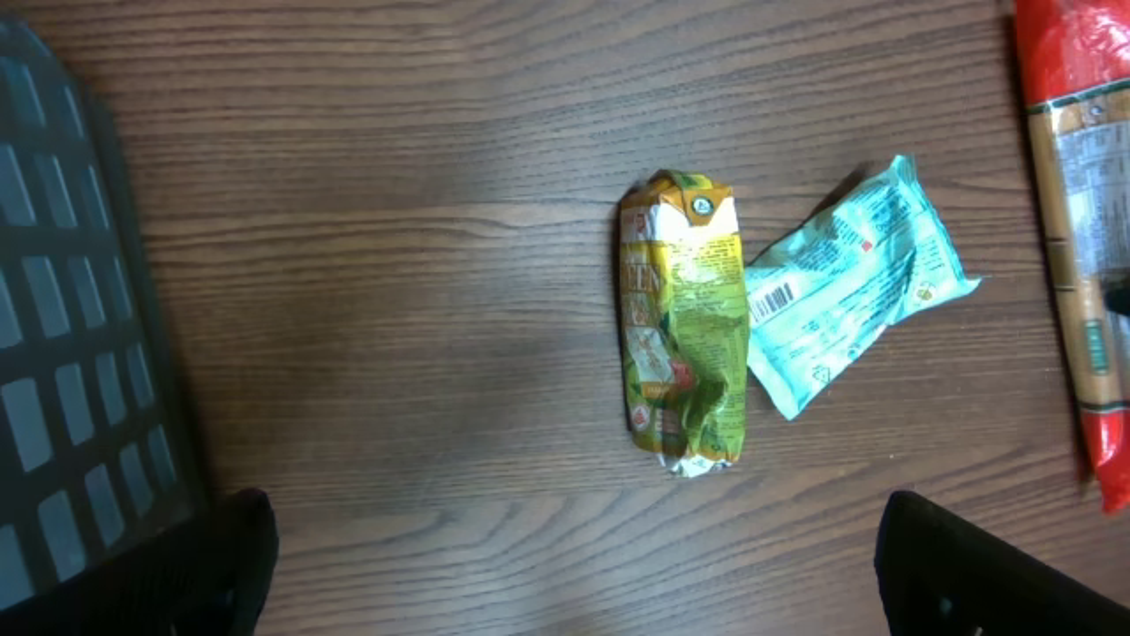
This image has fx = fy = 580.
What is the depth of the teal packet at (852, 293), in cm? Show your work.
Real span ≈ 7.0 cm
Edges: (803, 225), (880, 333)
Apparent span = √((880 - 803)² + (333 - 225)²) = 133 px
Distance = focal length · real span / apparent span = 580 · 7.0 / 133 = 30.5 cm
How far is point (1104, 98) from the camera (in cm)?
30.8
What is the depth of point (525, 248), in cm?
29.7
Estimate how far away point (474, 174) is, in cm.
28.9
